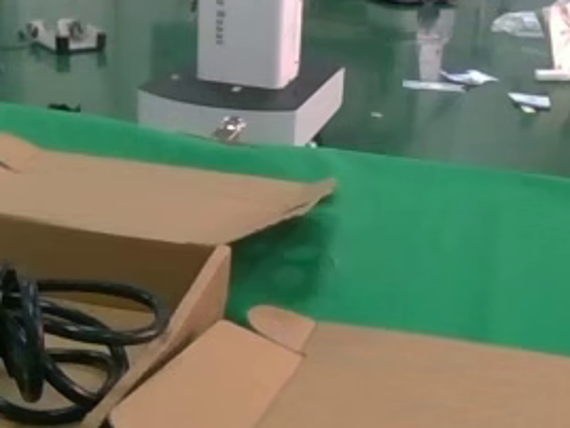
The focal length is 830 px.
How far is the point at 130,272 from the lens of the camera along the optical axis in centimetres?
52.2

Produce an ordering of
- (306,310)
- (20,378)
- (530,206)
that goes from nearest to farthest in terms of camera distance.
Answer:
1. (20,378)
2. (306,310)
3. (530,206)

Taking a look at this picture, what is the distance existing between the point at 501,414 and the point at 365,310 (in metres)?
0.141

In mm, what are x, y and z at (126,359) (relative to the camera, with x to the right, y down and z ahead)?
(-84, 78, 470)

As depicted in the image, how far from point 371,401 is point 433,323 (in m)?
0.120

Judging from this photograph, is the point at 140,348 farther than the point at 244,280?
No

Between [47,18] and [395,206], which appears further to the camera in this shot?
[47,18]

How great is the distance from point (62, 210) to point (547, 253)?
347 millimetres

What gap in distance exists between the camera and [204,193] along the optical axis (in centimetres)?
65.9

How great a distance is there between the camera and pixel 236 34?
102.77 inches

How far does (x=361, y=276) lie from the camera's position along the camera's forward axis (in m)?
0.576

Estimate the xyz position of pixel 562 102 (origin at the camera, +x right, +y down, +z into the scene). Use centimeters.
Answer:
(124.2, -49.5, 358.8)

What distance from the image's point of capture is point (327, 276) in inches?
22.65

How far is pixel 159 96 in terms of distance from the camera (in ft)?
8.373

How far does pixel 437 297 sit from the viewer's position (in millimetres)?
551

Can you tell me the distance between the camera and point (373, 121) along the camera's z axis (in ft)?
10.786

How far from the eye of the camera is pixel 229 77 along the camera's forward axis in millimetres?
2668

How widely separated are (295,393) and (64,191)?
0.943 ft

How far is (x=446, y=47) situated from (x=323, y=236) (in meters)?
4.008

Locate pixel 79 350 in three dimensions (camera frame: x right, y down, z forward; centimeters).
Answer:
(-11.4, 7.6, 49.2)

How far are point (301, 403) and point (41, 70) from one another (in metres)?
3.604

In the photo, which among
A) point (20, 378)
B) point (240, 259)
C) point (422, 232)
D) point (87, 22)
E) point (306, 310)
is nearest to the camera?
point (20, 378)

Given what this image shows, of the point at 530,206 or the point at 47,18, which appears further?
the point at 47,18
